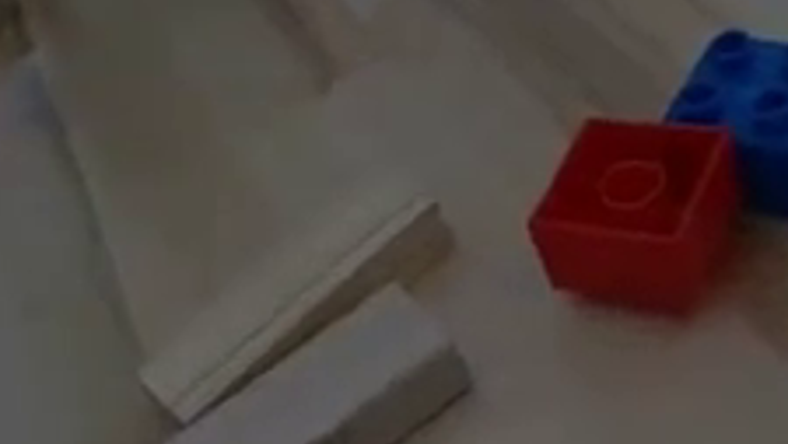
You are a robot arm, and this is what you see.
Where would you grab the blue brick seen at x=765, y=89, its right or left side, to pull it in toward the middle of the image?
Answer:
left
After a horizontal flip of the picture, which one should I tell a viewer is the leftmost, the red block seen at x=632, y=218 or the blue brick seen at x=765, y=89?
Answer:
the blue brick
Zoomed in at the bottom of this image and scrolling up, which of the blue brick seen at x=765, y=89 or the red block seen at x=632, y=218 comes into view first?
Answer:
the red block
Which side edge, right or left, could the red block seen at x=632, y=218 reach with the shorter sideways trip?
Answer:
right
